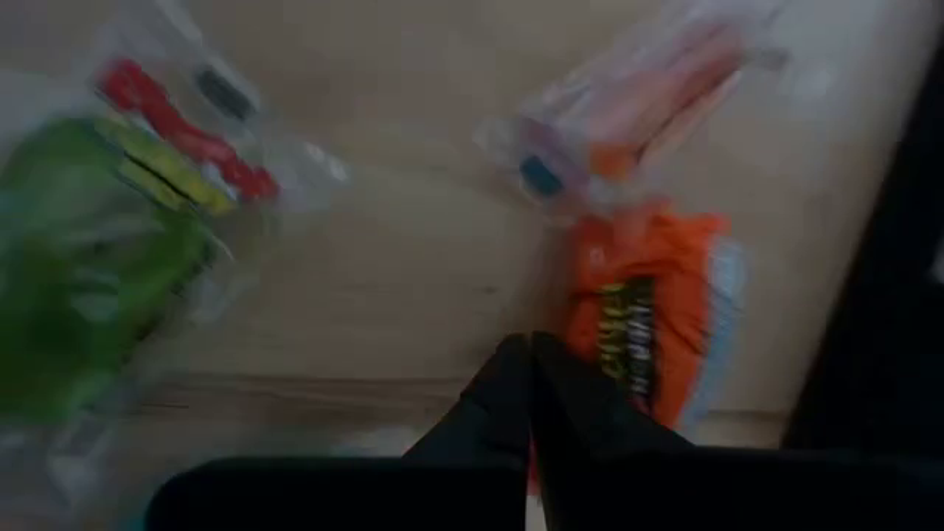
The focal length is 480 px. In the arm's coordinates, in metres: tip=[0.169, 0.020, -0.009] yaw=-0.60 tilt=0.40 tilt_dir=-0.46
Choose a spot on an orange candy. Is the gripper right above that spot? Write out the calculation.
Orange candy: pixel (640, 319)
Spot straight below the gripper: (515, 342)
Offset right in the image ≈ 0.025 m
Offset up in the image ≈ 0.006 m
Image right, in the arm's axes = (cos(yaw), sin(yaw)) = (cos(-0.60), sin(-0.60)) = (0.825, -0.565)
Image up, in the arm's axes = (-sin(yaw), cos(yaw)) = (0.565, 0.825)
Move = offset right · image right + offset up · image up = 0.025 · (0.825, -0.565) + 0.006 · (0.565, 0.825) = (0.024, -0.009) m
Target = tip + move = (0.169, 0.020) + (0.024, -0.009) = (0.193, 0.011) m
Distance to move = √(0.024² + (-0.009)²) = 0.026 m
Lined up (within 0.02 m)? 0.026 ≥ 0.02, so no
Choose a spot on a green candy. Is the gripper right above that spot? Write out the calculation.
Green candy: pixel (89, 280)
Spot straight below the gripper: (515, 342)
Offset right in the image ≈ -0.075 m
Offset up in the image ≈ 0.028 m
Image right, in the arm's axes = (cos(yaw), sin(yaw)) = (cos(-0.60), sin(-0.60)) = (0.825, -0.565)
Image up, in the arm's axes = (-sin(yaw), cos(yaw)) = (0.565, 0.825)
Move = offset right · image right + offset up · image up = -0.075 · (0.825, -0.565) + 0.028 · (0.565, 0.825) = (-0.046, 0.065) m
Target = tip + move = (0.169, 0.020) + (-0.046, 0.065) = (0.123, 0.085) m
Distance to move = √((-0.046)² + 0.065²) = 0.080 m
Lined up (within 0.02 m)? 0.080 ≥ 0.02, so no
